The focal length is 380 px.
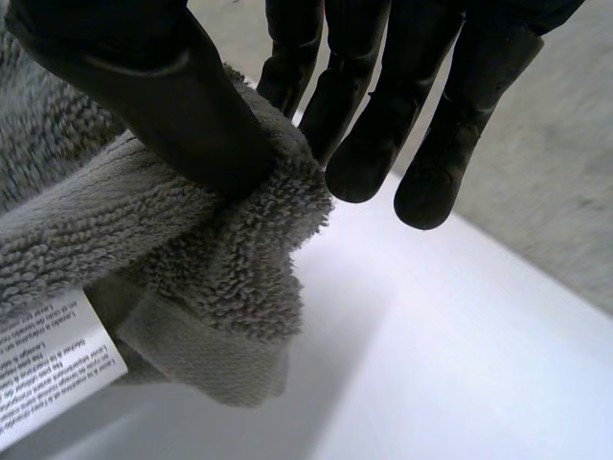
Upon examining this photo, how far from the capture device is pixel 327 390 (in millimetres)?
281

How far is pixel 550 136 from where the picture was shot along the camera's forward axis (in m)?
0.486

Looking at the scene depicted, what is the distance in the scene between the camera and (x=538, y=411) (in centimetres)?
34.2

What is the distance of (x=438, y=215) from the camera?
0.115 m

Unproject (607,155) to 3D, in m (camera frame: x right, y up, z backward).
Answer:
(0.378, 0.088, -0.463)

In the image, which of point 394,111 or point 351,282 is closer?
point 394,111

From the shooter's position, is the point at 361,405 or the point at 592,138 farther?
the point at 592,138

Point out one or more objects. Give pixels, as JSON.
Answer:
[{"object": "white printed label", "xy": [43, 368]}]

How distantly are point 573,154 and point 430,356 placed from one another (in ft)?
1.120

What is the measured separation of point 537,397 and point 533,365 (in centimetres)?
3.8

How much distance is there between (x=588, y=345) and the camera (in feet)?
1.449

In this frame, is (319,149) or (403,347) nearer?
(319,149)

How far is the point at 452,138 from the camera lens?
11.5cm

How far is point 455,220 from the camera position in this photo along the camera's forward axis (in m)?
0.546

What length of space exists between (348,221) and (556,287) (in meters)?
0.317

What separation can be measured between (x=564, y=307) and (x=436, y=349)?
10.01 inches

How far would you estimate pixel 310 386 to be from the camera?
0.280 m

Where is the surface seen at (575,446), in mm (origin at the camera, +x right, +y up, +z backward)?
(238, -192, -327)
